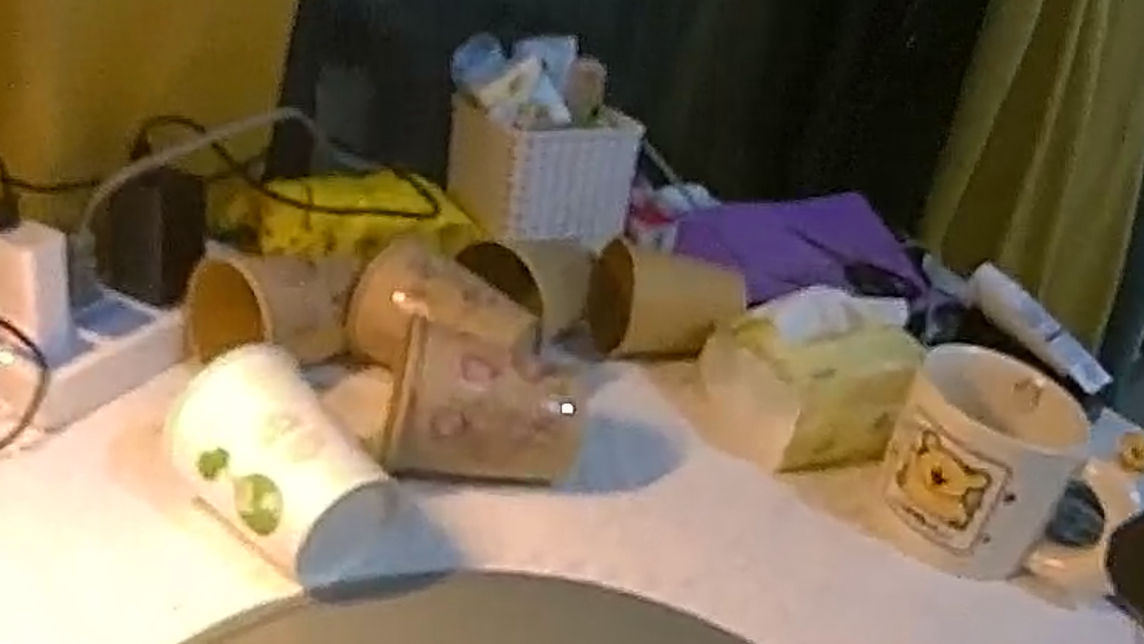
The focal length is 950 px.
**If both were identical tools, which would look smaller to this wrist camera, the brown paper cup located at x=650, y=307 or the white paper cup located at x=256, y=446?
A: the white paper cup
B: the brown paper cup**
B: the brown paper cup

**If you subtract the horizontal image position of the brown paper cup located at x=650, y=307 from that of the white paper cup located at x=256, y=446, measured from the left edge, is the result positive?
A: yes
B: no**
B: no

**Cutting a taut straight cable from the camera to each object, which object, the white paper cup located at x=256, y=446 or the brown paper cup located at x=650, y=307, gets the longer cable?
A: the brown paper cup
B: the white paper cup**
A: the brown paper cup

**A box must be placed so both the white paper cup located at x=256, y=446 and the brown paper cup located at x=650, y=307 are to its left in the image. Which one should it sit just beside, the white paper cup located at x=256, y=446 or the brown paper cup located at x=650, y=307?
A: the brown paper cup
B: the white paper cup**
A: the brown paper cup

